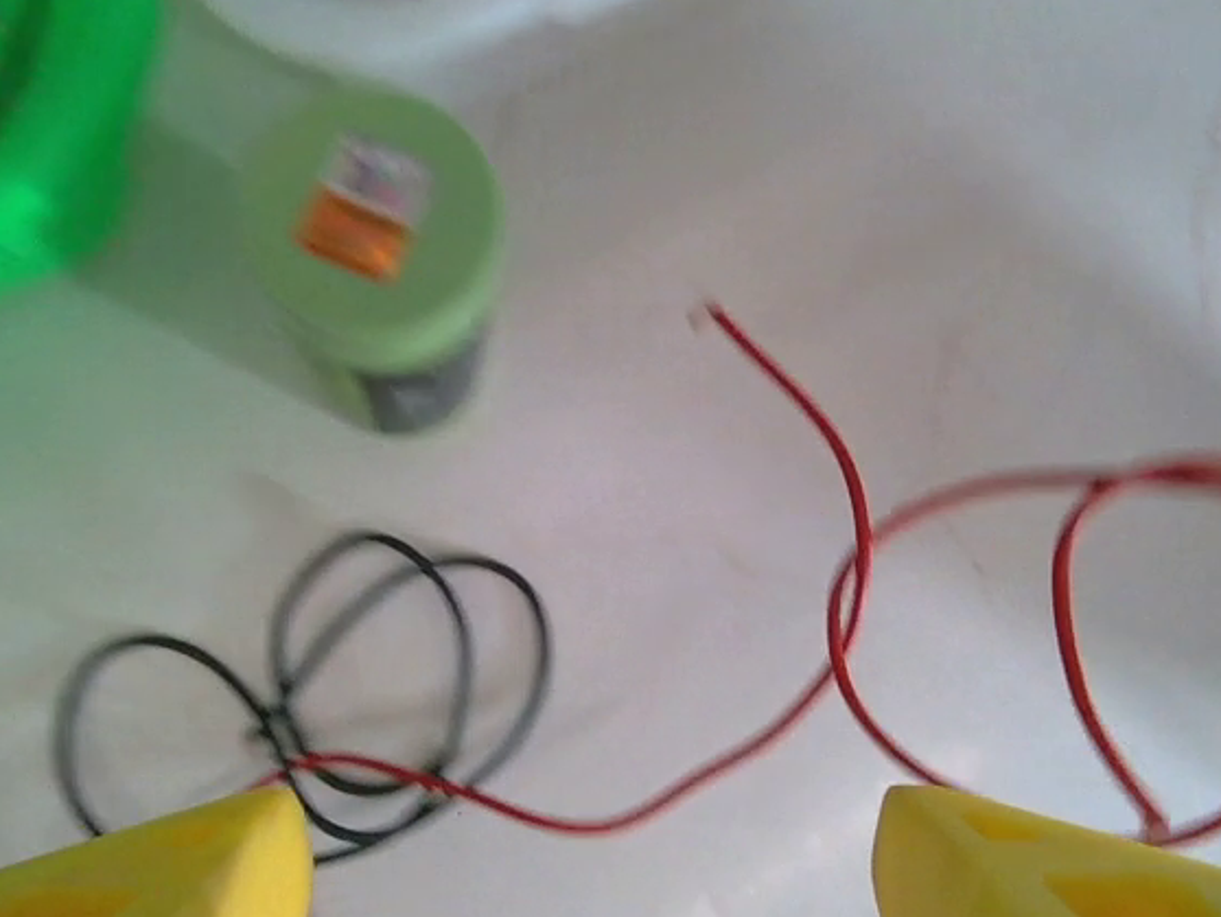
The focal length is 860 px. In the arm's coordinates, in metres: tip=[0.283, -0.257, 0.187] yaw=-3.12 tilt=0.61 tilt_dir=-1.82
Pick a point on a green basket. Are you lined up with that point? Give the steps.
Green basket: pixel (18, 130)
Going straight down, the gripper lands at: (490, 708)
Gap right in the image ≈ -0.095 m
Gap up in the image ≈ 0.117 m
Image right, in the arm's axes = (cos(yaw), sin(yaw)) = (cos(-3.12), sin(-3.12)) = (-1.000, -0.022)
Image up, in the arm's axes = (-sin(yaw), cos(yaw)) = (0.022, -1.000)
Move = gap right × image right + gap up × image up = -0.095 × (-1.000, -0.022) + 0.117 × (0.022, -1.000) = (0.098, -0.115) m
New position = tip + move = (0.283, -0.257) + (0.098, -0.115) = (0.381, -0.372) m
Length of the move = √(0.098² + (-0.115)²) = 0.151 m
Lined up (within 0.02 m)? 0.151 ≥ 0.02, so no
